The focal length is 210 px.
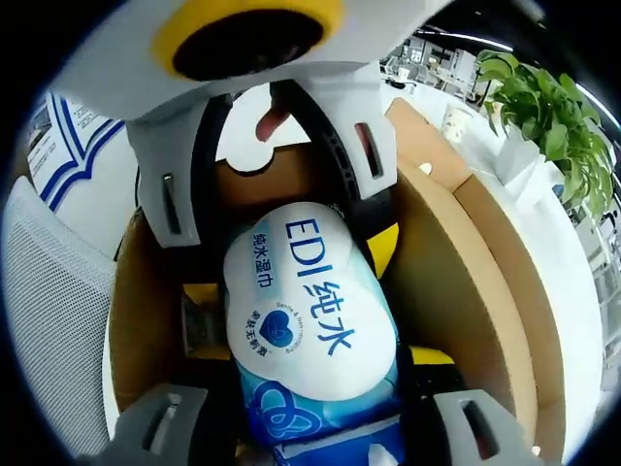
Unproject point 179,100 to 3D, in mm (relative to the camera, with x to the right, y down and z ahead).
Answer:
(-43, -46, 39)

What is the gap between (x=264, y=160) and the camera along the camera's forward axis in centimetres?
24.4

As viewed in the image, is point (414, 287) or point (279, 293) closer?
point (279, 293)

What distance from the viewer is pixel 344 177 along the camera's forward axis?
0.266ft

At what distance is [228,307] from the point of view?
85mm

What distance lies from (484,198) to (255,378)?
253 millimetres

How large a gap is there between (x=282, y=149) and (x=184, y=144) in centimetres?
6.3

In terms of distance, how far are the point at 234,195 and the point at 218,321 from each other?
7.7 cm

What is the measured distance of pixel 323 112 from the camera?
0.061 meters

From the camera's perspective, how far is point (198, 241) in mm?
76

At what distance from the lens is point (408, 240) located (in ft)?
0.344

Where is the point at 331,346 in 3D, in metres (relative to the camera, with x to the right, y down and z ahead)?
(0.004, 0.036, 0.071)

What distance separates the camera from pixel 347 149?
0.238 ft

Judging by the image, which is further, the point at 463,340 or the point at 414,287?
the point at 414,287

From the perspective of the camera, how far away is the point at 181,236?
7.2 cm

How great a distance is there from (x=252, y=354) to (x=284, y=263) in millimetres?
42
